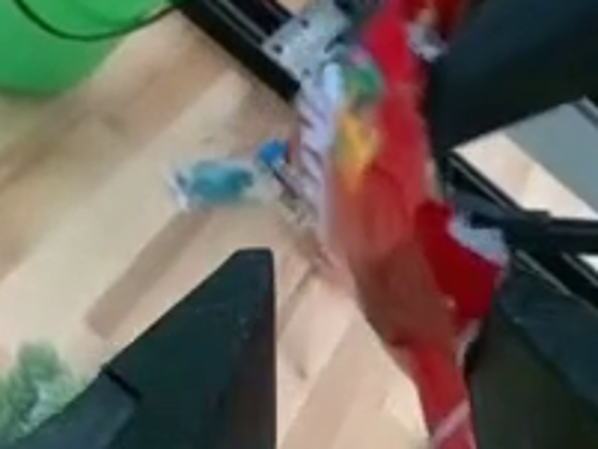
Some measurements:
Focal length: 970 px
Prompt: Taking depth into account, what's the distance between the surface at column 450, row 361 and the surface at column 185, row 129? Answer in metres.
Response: 0.560 m.

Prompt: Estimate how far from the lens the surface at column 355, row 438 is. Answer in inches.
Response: 23.0 in.

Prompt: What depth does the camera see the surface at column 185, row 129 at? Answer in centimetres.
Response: 65.7 cm.

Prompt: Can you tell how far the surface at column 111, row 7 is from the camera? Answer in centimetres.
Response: 51.1 cm.

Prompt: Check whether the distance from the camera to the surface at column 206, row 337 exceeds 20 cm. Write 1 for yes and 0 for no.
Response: 0

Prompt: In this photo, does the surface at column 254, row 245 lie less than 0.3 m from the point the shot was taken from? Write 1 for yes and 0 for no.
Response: 0

